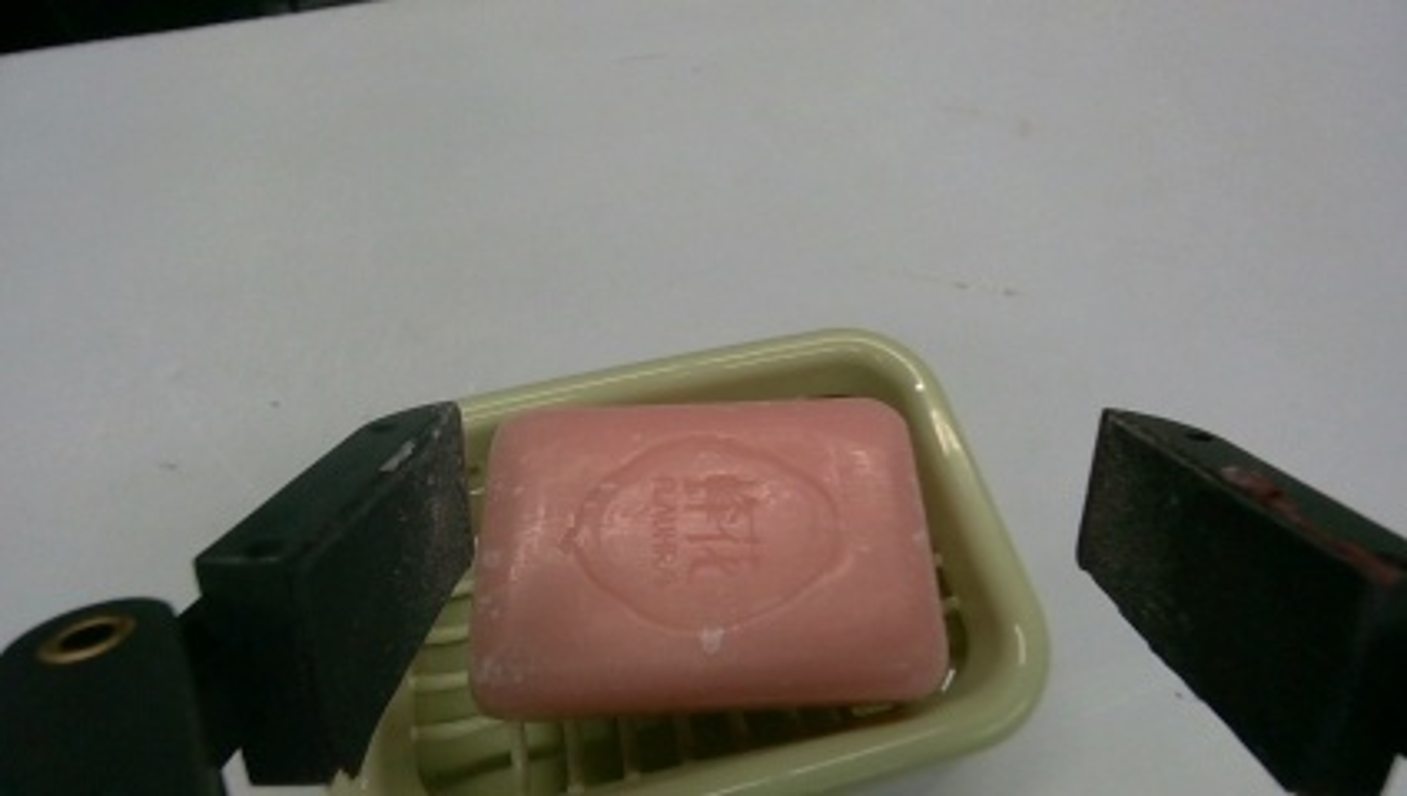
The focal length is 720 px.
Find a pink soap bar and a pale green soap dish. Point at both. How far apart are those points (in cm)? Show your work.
Pink soap bar: pixel (705, 558), depth: about 11.6 cm
Pale green soap dish: pixel (446, 754), depth: about 12.9 cm
Difference in the image plane: about 6.1 cm
Depth difference = 12.9 - 11.6 = 1.3 cm
Distance = sqrt(difference in the image plane^2 + depth difference^2) = sqrt(6.1^2 + 1.3^2) = 6.2 cm
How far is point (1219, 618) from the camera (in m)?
0.072
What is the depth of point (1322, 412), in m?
0.183
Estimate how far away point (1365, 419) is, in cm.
18.2
